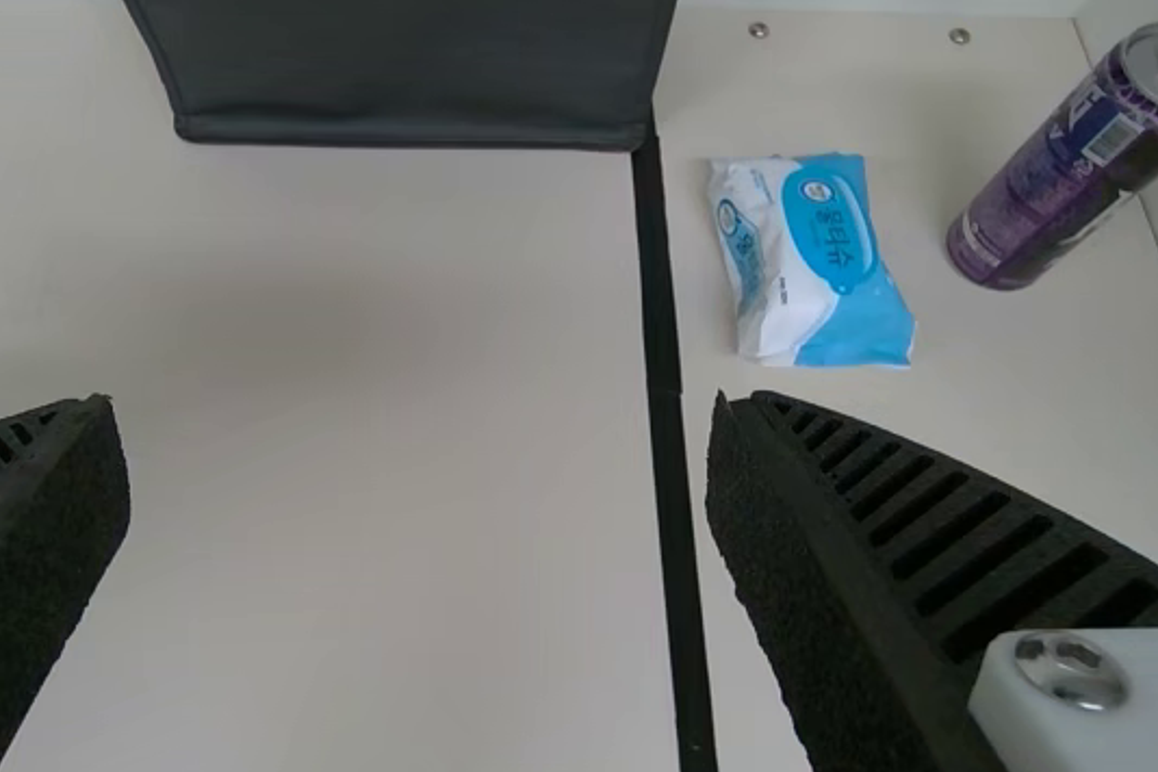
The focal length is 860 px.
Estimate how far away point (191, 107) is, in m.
0.525
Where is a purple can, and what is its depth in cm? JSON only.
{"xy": [1065, 172], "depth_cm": 41.8}
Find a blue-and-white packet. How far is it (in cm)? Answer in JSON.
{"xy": [814, 267], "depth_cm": 44.2}
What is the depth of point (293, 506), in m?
0.442
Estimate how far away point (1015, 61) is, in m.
0.581
